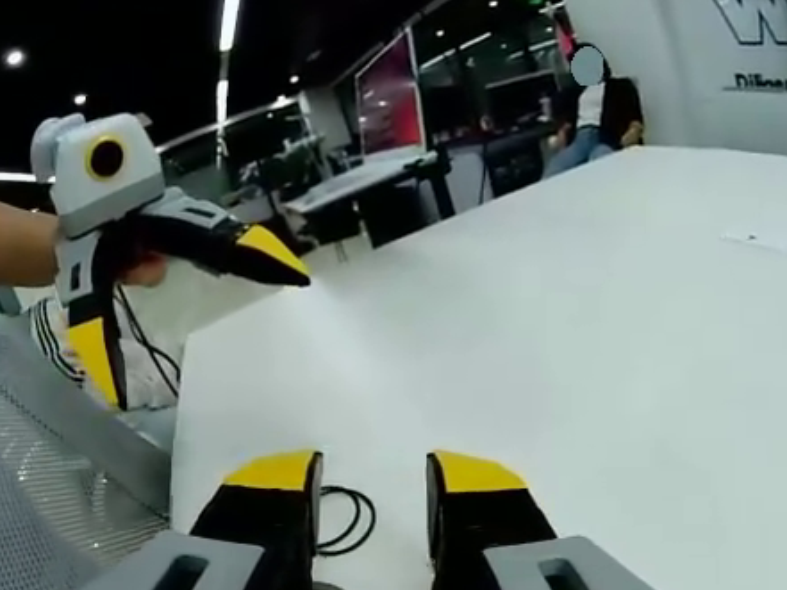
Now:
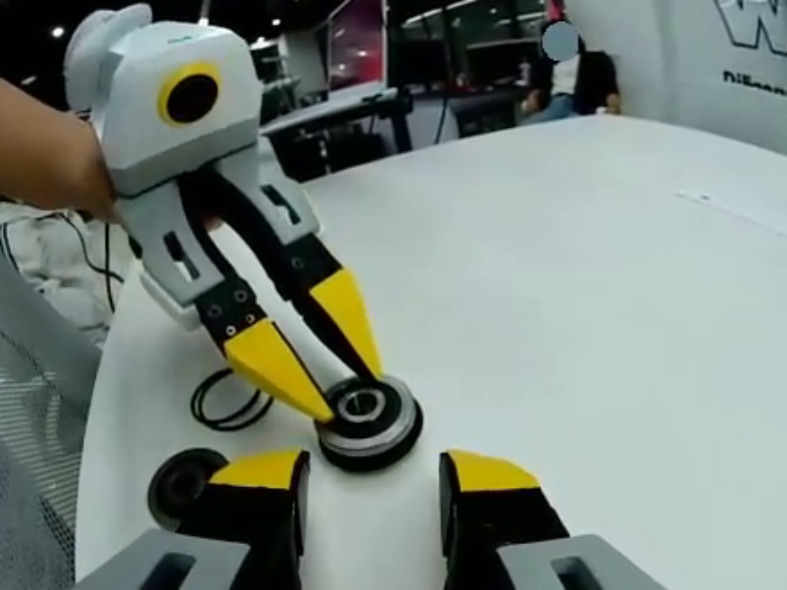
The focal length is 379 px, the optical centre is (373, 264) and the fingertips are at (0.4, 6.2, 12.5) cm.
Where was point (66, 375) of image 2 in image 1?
[126, 471]
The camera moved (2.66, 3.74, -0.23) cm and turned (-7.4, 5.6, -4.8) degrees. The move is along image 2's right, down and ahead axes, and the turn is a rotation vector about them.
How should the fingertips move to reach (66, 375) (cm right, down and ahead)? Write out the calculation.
Match in image 1: (126, 471)
Lens distortion: too large to triangulate
Depth by eye ≈ 20.5 cm
Right of the camera ≈ -23.0 cm
Down from the camera ≈ 8.3 cm
Offset = (right, down, depth) - fingertips = (-23.0, 8.3, 20.5) - (0.4, 6.2, 12.5) = (-23.4, 2.1, 8.0) cm
Would the fingertips close on that exact spot? no
